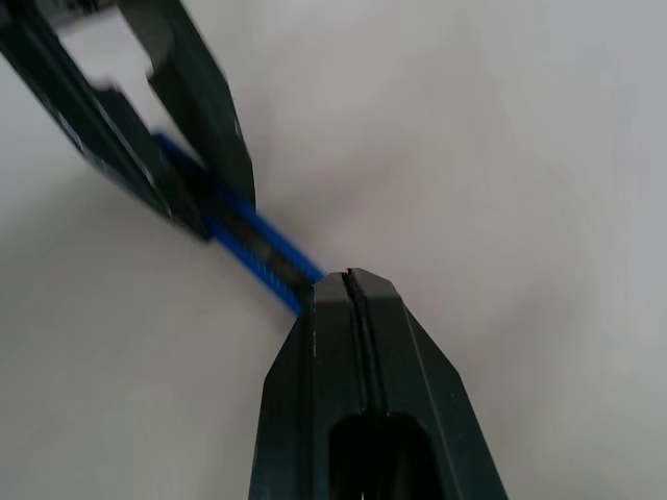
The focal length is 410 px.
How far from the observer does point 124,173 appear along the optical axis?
10.1 centimetres

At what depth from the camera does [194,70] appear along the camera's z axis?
0.358ft

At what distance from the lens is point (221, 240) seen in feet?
0.398

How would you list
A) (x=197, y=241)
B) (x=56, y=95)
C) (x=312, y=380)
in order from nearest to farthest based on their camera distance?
(x=312, y=380) < (x=56, y=95) < (x=197, y=241)

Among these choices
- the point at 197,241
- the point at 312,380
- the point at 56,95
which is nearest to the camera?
the point at 312,380

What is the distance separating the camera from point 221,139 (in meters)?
0.116

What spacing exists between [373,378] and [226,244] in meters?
0.073

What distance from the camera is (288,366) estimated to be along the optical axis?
0.065 m

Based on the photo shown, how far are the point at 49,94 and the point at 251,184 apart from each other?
5.5 cm

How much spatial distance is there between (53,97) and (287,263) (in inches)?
2.69

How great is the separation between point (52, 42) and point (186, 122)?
0.036m

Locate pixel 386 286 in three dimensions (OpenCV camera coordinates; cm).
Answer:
(1.2, 0.8, 8.0)

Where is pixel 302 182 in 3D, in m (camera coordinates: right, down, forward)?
(-0.008, -0.022, 0.134)

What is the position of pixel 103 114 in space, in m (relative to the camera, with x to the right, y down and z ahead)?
(-0.051, -0.031, 0.094)

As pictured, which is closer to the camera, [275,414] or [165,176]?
[275,414]

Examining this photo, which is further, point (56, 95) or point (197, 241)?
point (197, 241)

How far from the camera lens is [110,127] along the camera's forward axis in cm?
9.6

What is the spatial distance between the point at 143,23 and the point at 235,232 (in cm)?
6.1

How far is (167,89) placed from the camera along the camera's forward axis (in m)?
0.113

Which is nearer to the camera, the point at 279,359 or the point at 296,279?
the point at 279,359

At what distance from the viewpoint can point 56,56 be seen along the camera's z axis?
0.088 meters

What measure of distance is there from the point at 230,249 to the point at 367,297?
60 millimetres

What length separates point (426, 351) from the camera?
0.067 m
